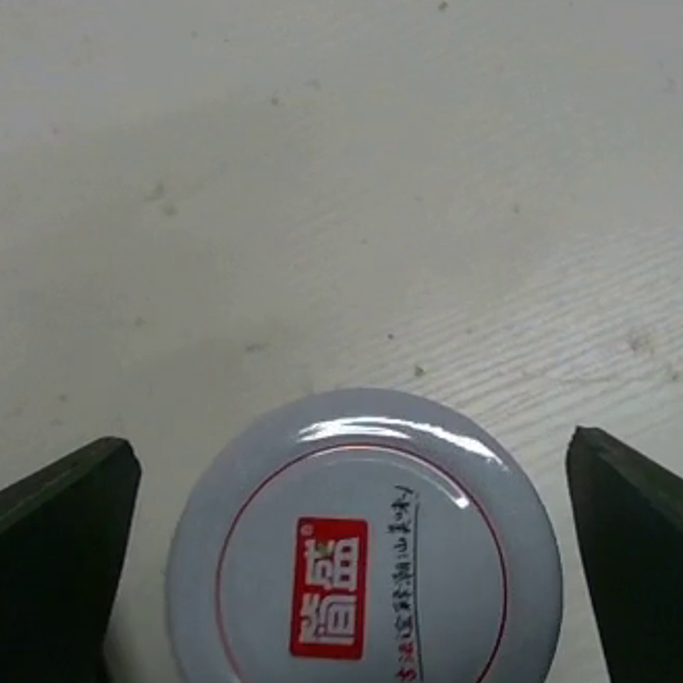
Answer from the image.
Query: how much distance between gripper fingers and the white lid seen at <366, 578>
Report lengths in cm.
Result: 2.8 centimeters
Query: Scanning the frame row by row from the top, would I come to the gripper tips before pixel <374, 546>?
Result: yes
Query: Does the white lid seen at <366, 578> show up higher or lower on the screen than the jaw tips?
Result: lower
